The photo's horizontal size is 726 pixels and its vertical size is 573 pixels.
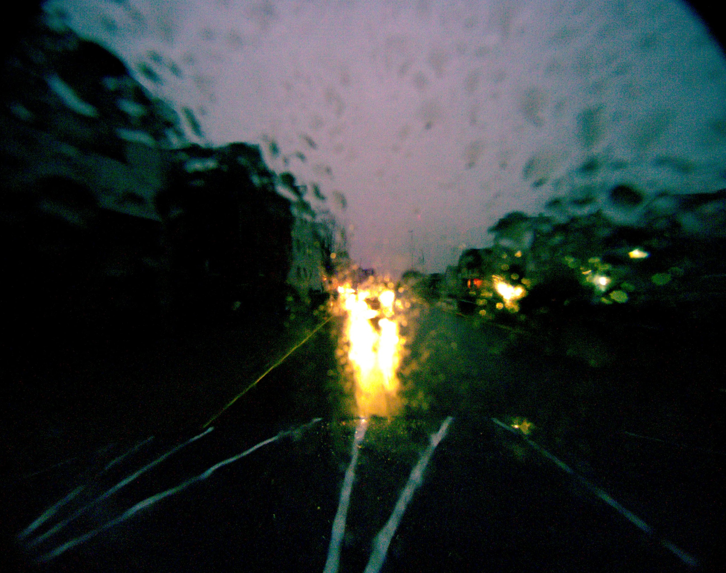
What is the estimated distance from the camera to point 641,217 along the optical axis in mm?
20470

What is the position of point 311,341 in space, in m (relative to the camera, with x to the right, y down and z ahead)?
(-1.70, 1.68, 8.19)

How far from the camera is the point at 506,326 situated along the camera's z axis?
30.2ft

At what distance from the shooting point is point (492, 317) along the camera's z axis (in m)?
10.6

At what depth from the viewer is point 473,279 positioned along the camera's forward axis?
69.3 meters

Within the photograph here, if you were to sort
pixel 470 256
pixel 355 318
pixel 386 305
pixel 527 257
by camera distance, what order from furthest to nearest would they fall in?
1. pixel 470 256
2. pixel 527 257
3. pixel 386 305
4. pixel 355 318

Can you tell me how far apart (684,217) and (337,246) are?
24.6 metres

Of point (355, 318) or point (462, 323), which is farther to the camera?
point (355, 318)

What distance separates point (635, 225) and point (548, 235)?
37.6 ft

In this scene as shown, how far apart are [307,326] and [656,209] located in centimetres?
2735

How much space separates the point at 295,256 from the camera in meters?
23.4

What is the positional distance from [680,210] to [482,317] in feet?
63.3

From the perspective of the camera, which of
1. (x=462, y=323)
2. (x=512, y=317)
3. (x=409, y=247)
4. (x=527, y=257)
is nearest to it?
(x=512, y=317)

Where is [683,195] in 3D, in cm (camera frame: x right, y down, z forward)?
(2336, -688, 1866)

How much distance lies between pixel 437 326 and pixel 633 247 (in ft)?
63.4

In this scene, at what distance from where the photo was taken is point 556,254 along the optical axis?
30237mm

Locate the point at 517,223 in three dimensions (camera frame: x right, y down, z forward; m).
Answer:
(25.33, -10.82, 42.12)

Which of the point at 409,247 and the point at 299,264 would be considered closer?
the point at 299,264

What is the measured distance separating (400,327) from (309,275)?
19.9m

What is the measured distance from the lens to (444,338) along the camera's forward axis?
315 inches

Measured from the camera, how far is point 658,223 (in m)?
17.8

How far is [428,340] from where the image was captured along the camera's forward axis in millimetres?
7850

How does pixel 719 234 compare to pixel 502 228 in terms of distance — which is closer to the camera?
pixel 719 234
